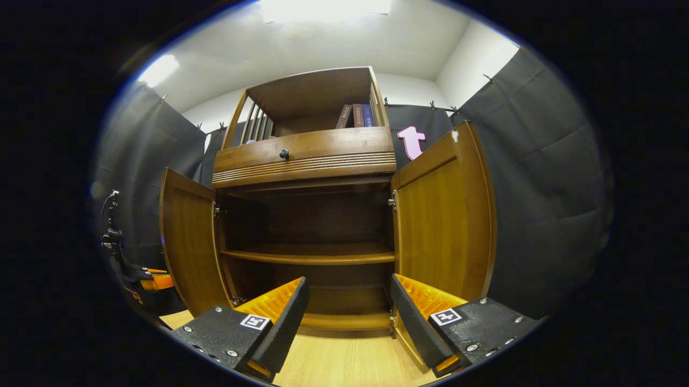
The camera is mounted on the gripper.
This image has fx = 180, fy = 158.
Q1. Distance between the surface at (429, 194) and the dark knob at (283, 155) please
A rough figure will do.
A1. 37 centimetres

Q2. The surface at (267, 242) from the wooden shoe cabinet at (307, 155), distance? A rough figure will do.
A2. 59 centimetres

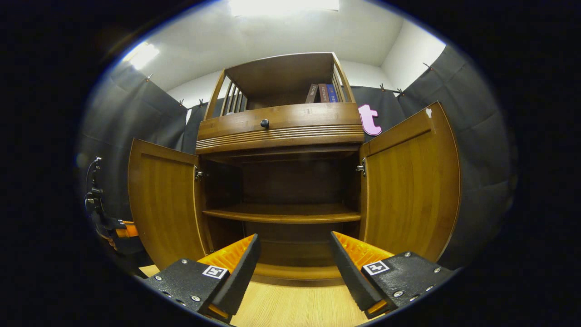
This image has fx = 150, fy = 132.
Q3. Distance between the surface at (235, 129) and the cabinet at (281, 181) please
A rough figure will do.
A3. 47 centimetres

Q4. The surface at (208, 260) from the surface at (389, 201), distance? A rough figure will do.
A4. 32 centimetres

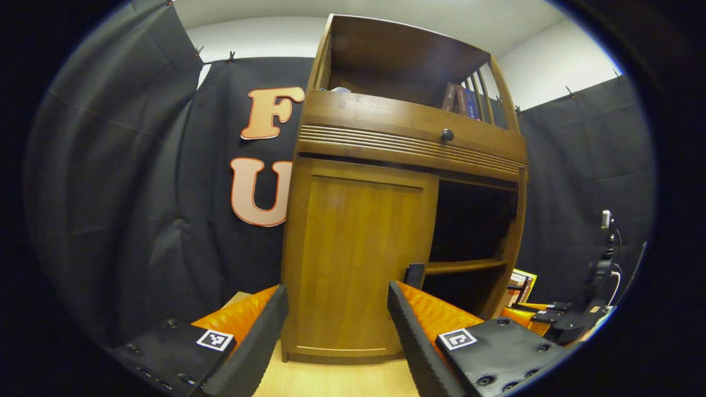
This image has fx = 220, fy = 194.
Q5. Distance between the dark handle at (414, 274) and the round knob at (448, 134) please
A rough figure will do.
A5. 30 centimetres

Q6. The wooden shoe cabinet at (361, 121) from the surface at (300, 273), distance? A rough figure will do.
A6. 33 centimetres

